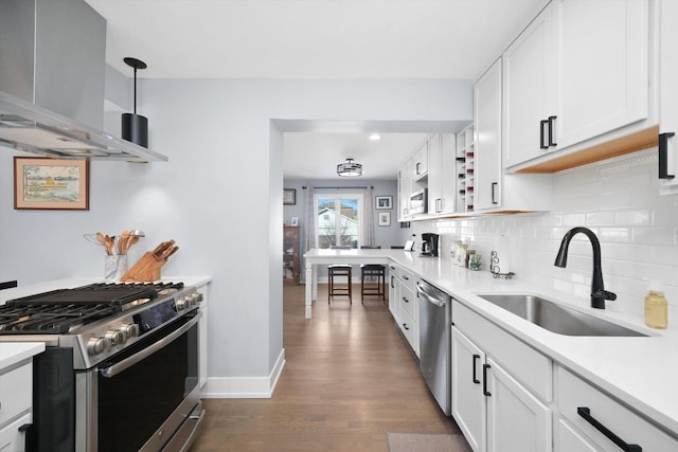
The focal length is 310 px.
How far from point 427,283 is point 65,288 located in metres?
2.48

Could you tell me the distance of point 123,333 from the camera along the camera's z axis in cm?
126

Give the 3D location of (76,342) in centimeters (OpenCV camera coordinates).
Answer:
(-93, 42, 109)

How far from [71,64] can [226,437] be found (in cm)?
223

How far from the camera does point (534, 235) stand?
6.90 ft

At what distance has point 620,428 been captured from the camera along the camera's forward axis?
78cm

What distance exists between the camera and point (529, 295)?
71.5 inches

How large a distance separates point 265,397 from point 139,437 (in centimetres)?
110

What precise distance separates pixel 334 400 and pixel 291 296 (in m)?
3.61

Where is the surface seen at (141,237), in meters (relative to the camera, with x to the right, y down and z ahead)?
(-1.49, 0.09, 2.30)

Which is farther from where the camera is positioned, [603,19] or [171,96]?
[171,96]

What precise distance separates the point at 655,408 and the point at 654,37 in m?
1.13

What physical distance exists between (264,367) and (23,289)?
161 cm

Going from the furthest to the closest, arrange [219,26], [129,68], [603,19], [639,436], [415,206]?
[415,206] → [129,68] → [219,26] → [603,19] → [639,436]

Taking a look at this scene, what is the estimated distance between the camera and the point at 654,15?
1.00 meters

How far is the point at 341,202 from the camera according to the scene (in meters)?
7.52

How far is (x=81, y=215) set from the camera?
238cm

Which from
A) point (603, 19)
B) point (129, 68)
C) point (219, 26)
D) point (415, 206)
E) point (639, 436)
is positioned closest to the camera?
point (639, 436)

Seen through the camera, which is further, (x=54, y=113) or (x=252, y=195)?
(x=252, y=195)

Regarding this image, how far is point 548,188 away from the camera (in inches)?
76.4

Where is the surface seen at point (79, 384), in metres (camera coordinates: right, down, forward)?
(-0.93, 0.57, 1.10)

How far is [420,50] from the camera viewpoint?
2.02m

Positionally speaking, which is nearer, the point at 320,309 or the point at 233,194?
the point at 233,194
